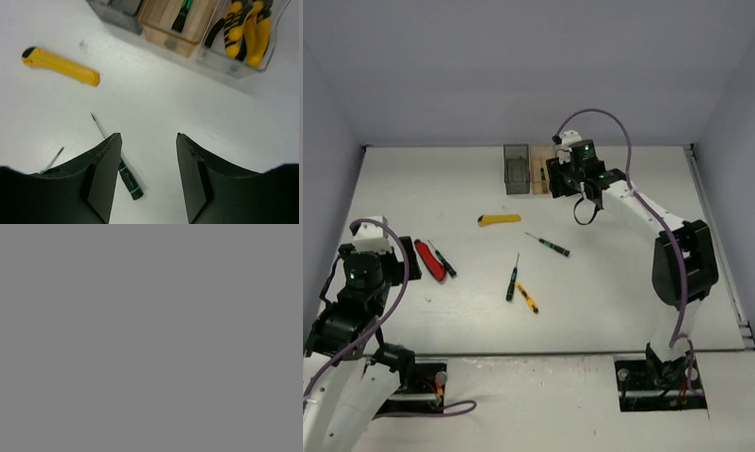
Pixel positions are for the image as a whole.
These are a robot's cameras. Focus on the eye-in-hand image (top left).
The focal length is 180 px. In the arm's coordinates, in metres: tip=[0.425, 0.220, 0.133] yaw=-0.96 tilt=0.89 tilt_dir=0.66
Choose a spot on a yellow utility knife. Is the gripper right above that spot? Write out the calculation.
Yellow utility knife: pixel (61, 66)
Spot straight below the gripper: (154, 128)
Offset right in the image ≈ -0.144 m
Offset up in the image ≈ 0.096 m
Image right, in the arm's axes = (cos(yaw), sin(yaw)) = (cos(-0.96), sin(-0.96)) = (0.574, -0.819)
Image up, in the arm's axes = (-sin(yaw), cos(yaw)) = (0.819, 0.574)
Move = offset right × image right + offset up × image up = -0.144 × (0.574, -0.819) + 0.096 × (0.819, 0.574) = (-0.004, 0.173) m
Goal = tip + move = (0.425, 0.220) + (-0.004, 0.173) = (0.421, 0.393) m
Length of the move = √((-0.004)² + 0.173²) = 0.173 m
Lined up (within 0.02 m)? 0.173 ≥ 0.02, so no
